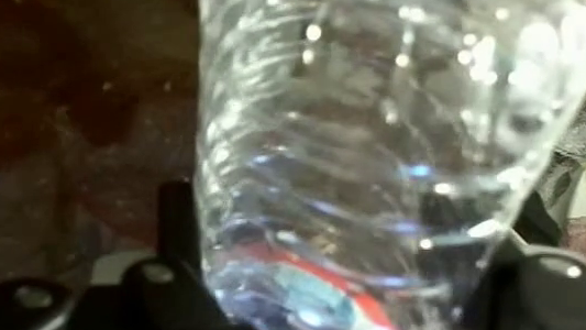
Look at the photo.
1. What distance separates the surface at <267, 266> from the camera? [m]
0.143 metres
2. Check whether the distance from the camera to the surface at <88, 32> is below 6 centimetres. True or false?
false
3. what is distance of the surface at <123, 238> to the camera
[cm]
18.9 centimetres
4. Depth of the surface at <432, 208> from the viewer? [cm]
13.7 centimetres
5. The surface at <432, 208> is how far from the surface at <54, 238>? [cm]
8.7 centimetres
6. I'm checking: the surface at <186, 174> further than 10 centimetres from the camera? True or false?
true
